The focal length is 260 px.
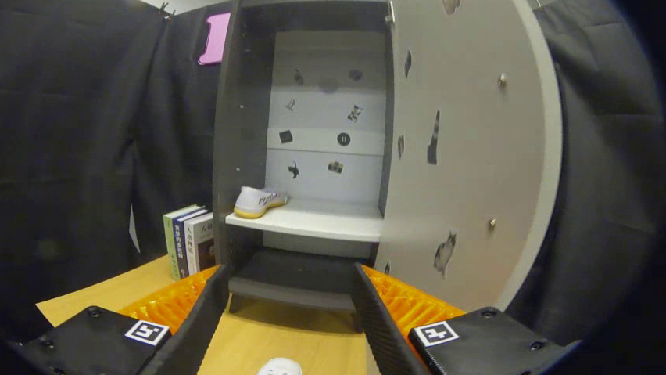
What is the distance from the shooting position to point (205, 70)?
2.457 feet

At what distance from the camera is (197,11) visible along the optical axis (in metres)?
0.721

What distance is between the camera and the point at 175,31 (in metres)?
0.713

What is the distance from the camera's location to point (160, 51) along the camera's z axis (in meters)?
0.695

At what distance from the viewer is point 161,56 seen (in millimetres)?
698

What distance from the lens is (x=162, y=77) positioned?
0.715 m

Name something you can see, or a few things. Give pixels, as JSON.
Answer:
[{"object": "shoe cabinet", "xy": [302, 142]}, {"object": "open door", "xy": [470, 112]}, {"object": "wooden floor", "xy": [291, 347]}]

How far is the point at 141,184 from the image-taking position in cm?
76.2

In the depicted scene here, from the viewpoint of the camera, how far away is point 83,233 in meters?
0.557
